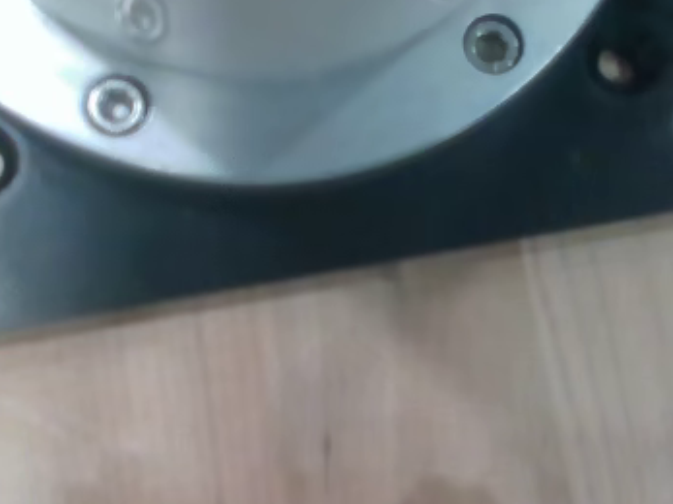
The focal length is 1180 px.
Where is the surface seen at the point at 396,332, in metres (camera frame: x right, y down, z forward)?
(0.009, 0.012, 0.180)

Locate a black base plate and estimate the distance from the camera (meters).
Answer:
(355, 198), 0.176 meters

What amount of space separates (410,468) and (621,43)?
0.072 meters

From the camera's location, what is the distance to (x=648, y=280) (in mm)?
181

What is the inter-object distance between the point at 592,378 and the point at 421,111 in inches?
1.95

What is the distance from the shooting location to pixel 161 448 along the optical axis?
177mm

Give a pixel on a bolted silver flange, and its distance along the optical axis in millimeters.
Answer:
(297, 123), 166 millimeters

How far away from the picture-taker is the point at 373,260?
0.576 ft

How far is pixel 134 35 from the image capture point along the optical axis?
0.160 meters

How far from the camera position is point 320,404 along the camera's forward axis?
178 mm

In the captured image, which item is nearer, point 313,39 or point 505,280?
point 313,39

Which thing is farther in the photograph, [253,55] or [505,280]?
[505,280]

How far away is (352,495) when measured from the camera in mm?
177

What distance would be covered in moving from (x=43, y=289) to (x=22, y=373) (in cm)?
1.3

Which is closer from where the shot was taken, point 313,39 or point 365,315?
point 313,39

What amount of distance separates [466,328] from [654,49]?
0.051m

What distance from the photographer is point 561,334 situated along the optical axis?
180 millimetres

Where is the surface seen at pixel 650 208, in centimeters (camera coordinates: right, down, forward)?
(4.7, -0.7, 17.7)

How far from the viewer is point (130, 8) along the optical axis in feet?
0.505
